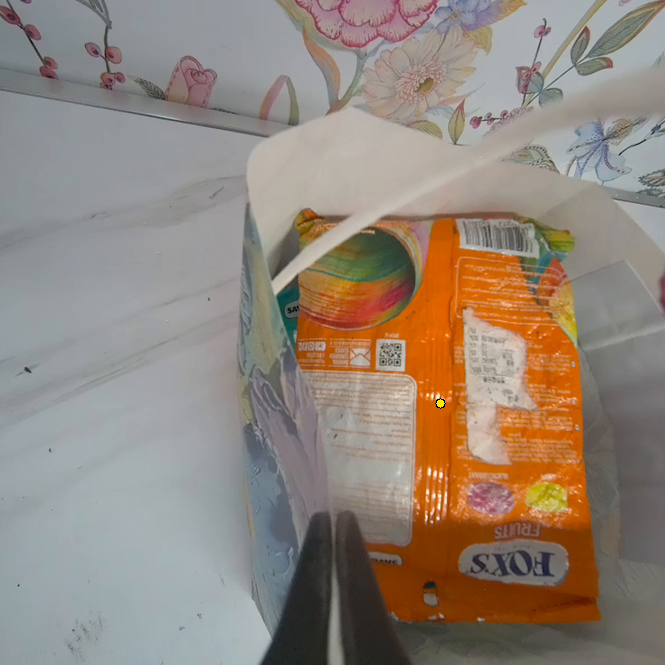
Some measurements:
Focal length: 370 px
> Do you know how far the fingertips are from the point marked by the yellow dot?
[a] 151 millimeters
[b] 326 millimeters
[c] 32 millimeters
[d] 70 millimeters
d
